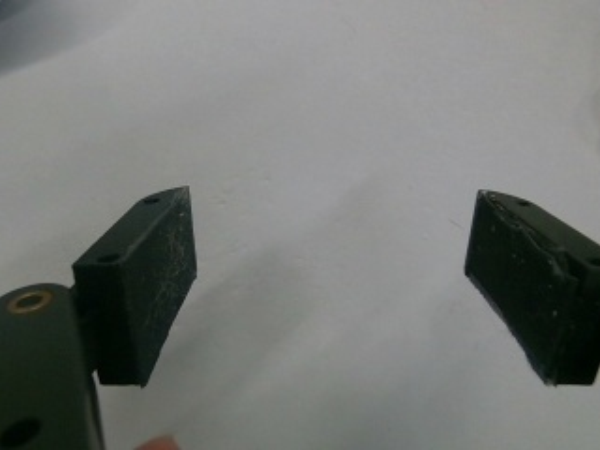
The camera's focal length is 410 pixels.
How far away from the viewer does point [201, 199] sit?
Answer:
Somewhere near 5.7in.
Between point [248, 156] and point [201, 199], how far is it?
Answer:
Estimated: 1.0in.
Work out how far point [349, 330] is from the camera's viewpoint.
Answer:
5.2in or so.
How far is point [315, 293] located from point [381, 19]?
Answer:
I get 5.6in.
